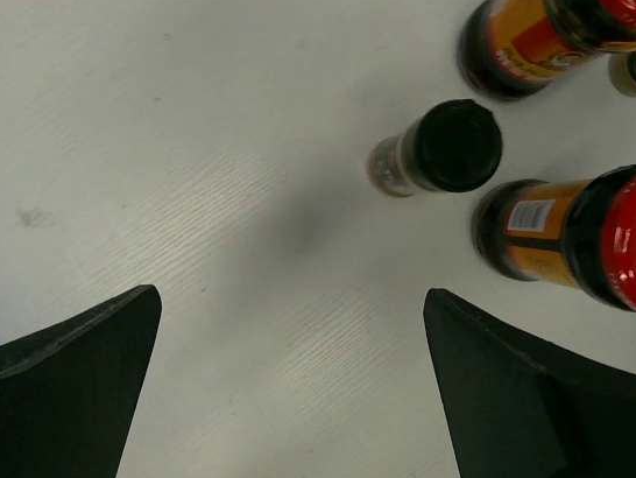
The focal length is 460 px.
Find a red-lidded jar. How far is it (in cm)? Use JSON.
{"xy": [607, 234], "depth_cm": 17.9}
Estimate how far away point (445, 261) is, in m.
0.305
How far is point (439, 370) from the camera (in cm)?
13.4
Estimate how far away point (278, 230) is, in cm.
29.3
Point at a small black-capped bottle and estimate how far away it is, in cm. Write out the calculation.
Location: (449, 150)
Endpoints: (415, 121), (461, 191)
Size in the image = sqrt((461 - 415)^2 + (191 - 121)^2) = 84 px
True size ≈ 3.7 cm
Distance = focal length * true size / size in the image = 460 * 3.7 / 84 = 20.3 cm
